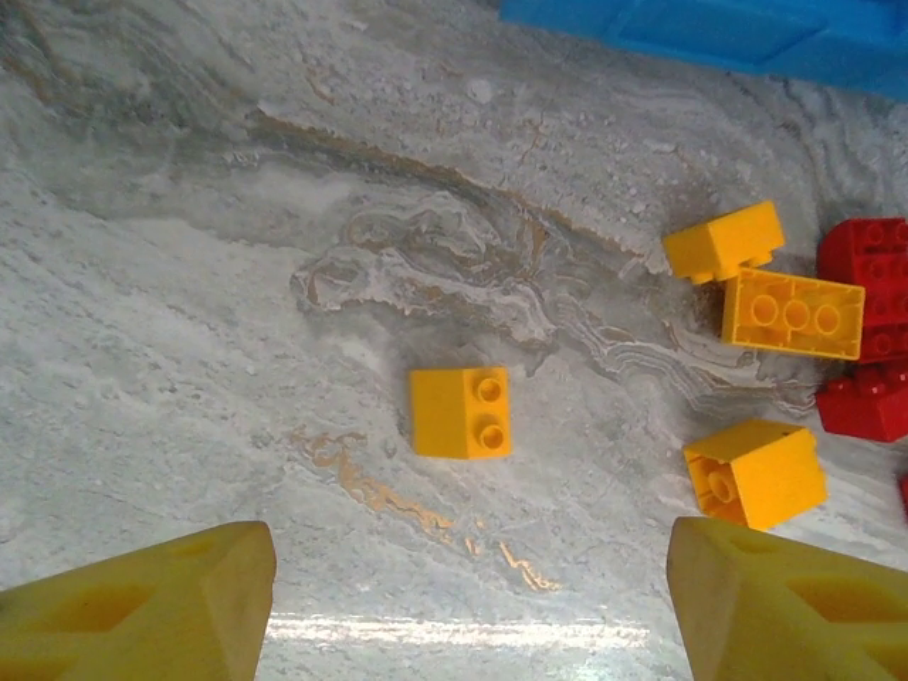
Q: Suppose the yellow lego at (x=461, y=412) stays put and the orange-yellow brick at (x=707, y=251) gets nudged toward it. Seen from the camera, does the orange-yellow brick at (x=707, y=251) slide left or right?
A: left
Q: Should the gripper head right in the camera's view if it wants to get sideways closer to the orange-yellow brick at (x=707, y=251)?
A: yes
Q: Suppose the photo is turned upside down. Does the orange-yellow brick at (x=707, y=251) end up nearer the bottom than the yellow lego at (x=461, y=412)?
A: yes
